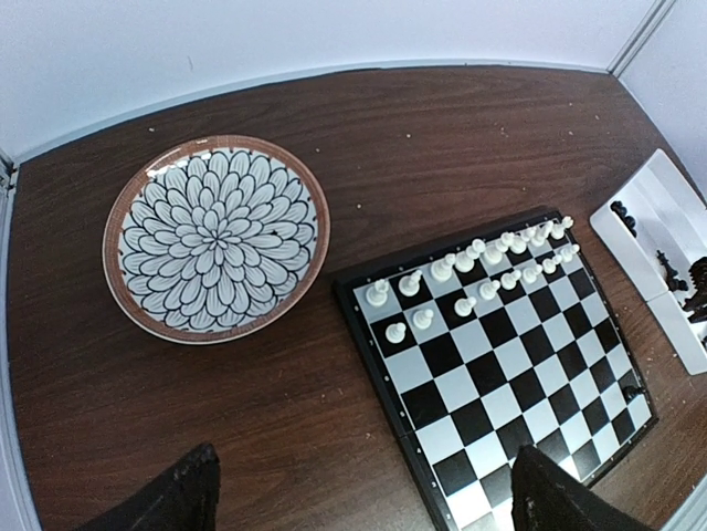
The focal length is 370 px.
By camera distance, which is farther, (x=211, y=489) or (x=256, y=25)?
(x=256, y=25)

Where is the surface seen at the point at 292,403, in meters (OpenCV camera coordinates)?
(-0.058, 0.103, 0.288)

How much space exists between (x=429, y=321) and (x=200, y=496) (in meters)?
0.25

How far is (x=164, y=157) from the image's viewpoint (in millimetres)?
317

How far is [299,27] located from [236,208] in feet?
0.84

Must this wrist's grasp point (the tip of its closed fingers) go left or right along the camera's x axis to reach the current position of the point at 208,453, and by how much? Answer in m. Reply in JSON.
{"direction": "left", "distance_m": 0.044}

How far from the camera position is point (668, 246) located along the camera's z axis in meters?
0.41

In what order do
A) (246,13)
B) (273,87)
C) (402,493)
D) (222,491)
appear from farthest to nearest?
(273,87)
(246,13)
(402,493)
(222,491)

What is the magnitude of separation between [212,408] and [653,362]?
1.602ft

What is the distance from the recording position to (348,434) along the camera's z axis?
0.28 meters

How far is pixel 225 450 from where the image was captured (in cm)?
26.4

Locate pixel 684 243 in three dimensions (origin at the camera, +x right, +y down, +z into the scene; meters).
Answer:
(0.515, -0.053, 0.442)

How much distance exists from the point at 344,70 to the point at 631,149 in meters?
0.50

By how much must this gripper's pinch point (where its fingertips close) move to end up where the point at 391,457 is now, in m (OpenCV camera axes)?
(0.022, 0.096, 0.189)

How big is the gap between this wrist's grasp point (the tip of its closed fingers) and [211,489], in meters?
0.04

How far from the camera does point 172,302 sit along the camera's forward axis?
0.29 m

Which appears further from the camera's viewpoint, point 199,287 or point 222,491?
point 199,287

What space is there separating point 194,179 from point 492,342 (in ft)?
1.06

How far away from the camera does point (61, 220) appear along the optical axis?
31.2 cm

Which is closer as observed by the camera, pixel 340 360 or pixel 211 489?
pixel 211 489

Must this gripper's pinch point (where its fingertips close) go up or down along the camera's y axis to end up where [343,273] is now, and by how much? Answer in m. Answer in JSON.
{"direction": "up", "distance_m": 0.056}

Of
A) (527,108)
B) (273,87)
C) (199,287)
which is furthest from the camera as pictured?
(527,108)

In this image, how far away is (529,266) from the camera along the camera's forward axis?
0.35 meters

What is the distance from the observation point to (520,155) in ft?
1.45

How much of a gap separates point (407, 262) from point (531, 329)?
0.447 feet

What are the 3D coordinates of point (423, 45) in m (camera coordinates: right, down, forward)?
(0.091, -0.346, 0.481)

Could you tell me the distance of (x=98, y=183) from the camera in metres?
0.34
